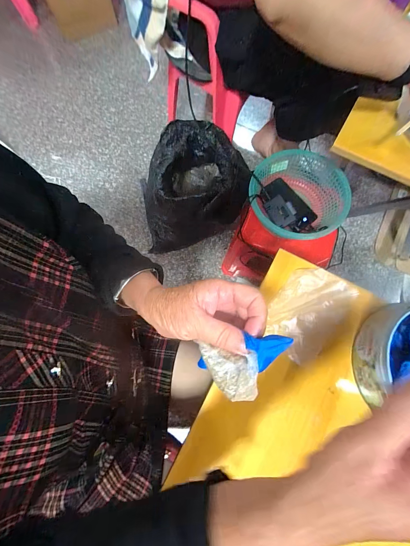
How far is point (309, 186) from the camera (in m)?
0.57
